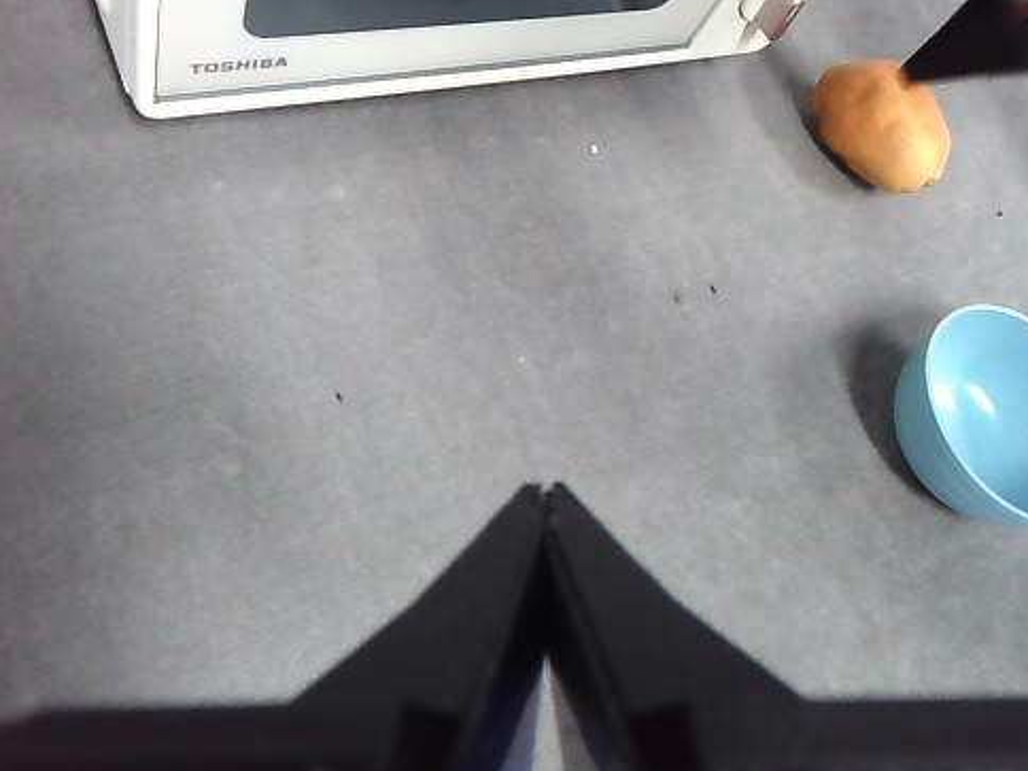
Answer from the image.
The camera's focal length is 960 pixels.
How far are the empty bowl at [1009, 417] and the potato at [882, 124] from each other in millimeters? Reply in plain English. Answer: Best guess: 182 mm.
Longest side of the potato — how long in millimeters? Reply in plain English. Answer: I make the potato about 92 mm.
